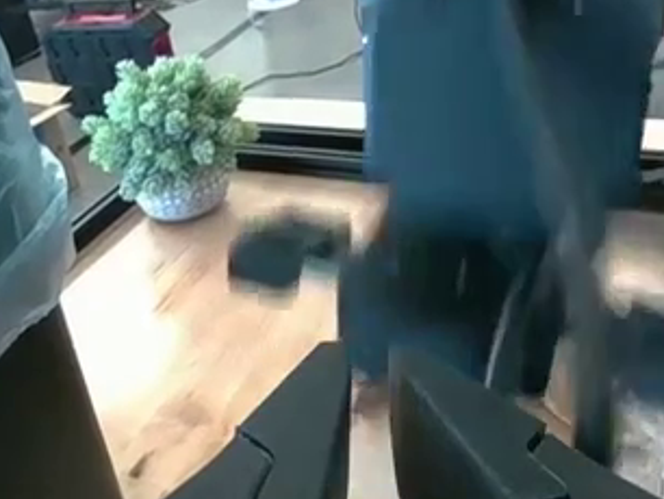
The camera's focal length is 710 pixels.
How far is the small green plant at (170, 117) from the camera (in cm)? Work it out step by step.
Real span ≈ 14.0 cm
Opposite edges: (90, 146), (240, 93)
Apparent span = √((240 − 90)² + (146 − 93)²) = 159 px
Depth = focal length × real span / apparent span = 710 × 14.0 / 159 = 62.5 cm
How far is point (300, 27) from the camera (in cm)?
345.2
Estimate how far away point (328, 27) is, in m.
3.390
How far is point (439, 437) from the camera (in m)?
0.078
